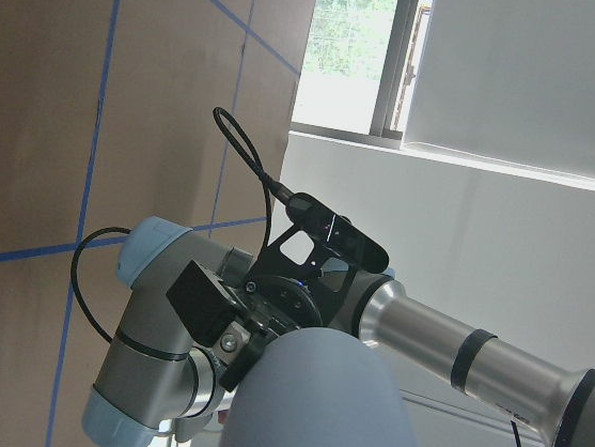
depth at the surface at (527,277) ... 2.25 m
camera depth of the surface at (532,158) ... 2.21 m
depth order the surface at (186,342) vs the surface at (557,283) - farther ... the surface at (557,283)
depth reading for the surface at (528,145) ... 2.21 m
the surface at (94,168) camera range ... 0.64 m
